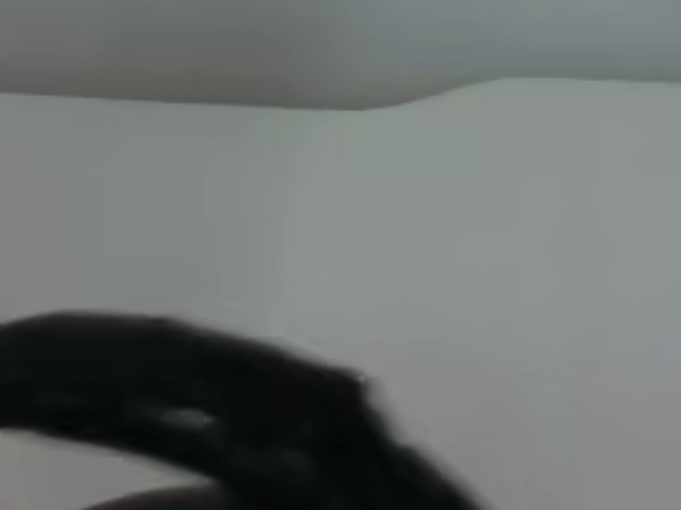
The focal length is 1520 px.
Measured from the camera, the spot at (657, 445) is 39.3 cm away.
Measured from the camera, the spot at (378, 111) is 51.2 cm away.
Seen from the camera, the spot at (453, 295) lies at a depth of 43.9 cm.
